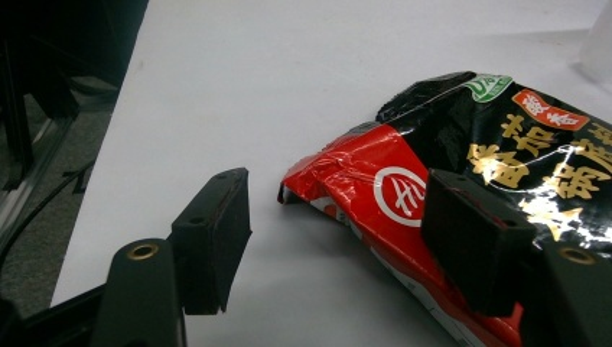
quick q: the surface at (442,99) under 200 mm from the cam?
Yep
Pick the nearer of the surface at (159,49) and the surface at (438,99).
surface at (438,99)
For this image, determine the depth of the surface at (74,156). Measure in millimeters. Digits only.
1063
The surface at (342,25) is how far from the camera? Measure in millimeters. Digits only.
272
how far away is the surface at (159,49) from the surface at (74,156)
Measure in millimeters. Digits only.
1072
